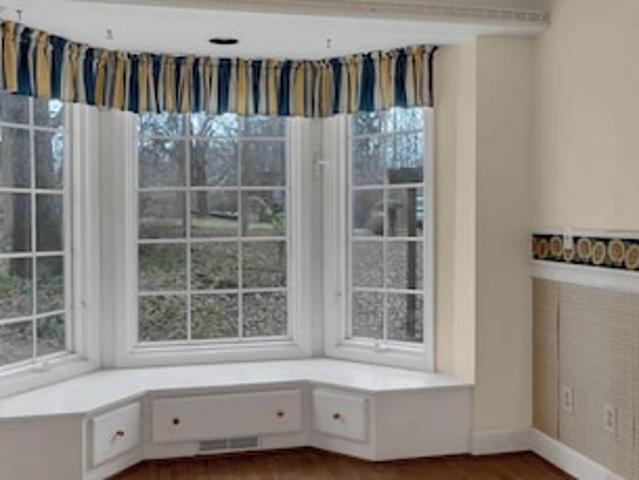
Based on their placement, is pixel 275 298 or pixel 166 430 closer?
pixel 166 430

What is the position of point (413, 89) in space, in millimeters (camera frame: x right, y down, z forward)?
(552, -880, 4271)

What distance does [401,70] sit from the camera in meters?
4.31

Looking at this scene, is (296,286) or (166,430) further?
(296,286)

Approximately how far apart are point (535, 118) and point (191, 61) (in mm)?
2039

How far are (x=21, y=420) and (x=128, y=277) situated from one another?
1.18 meters

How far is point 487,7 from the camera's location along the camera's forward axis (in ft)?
12.6

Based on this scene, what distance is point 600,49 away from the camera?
3.41m

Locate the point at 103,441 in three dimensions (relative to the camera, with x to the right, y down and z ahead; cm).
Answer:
(-106, 99, 371)

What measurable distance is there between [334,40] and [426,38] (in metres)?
0.51

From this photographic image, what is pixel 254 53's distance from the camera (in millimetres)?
4427

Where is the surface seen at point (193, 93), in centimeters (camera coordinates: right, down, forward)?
(-75, -88, 445)

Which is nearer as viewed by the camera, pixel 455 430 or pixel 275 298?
pixel 455 430

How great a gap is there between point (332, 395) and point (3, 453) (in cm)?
166

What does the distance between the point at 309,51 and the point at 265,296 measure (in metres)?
1.55

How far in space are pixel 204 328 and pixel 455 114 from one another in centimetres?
202

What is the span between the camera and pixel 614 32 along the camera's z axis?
3293 millimetres

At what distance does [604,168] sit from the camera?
3398 millimetres

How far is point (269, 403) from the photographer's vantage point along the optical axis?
4114mm

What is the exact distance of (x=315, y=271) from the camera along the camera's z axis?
4747mm

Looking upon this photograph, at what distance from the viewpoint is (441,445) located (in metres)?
4.03
